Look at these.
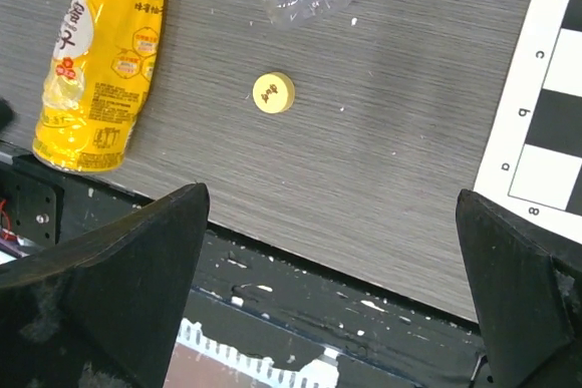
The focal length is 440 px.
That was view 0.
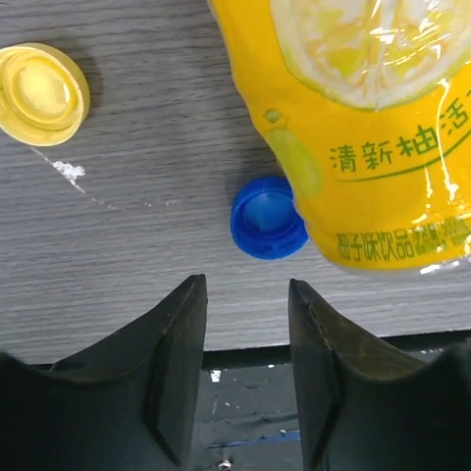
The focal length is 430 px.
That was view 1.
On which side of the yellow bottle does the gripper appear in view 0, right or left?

right

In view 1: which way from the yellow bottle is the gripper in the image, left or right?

left

